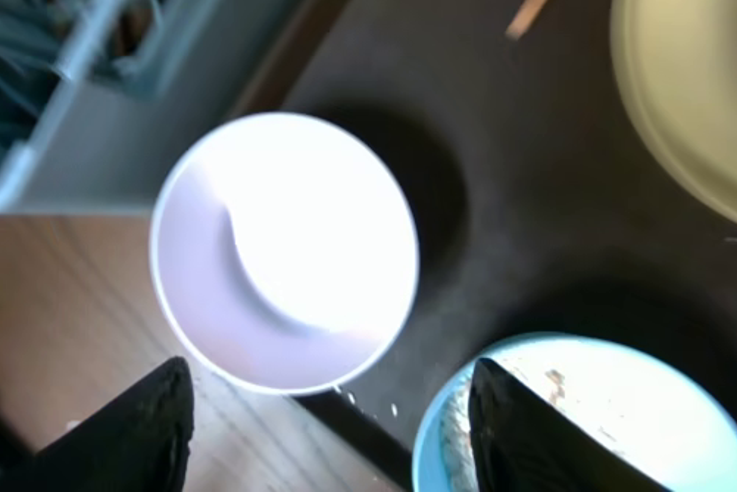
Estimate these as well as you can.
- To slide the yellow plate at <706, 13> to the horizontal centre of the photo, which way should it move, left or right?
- left
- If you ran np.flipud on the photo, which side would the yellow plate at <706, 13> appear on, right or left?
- right
